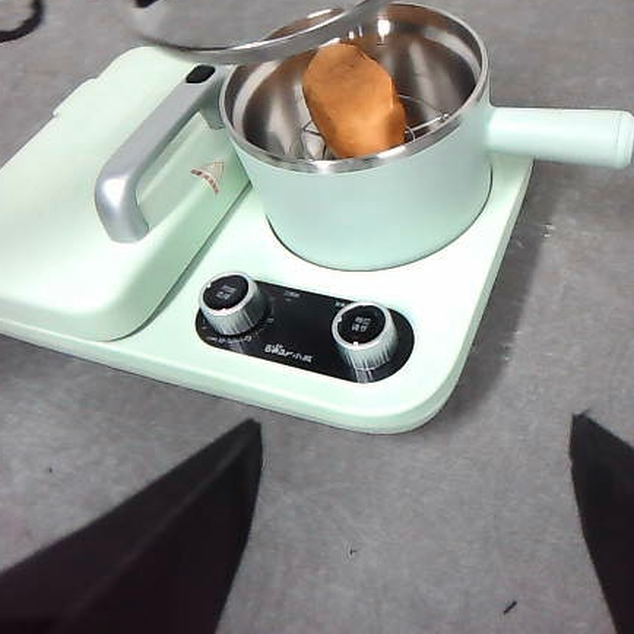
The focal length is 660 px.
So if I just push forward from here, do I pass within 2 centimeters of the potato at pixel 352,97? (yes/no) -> No.
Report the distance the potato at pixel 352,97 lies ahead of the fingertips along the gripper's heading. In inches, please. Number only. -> 11.4
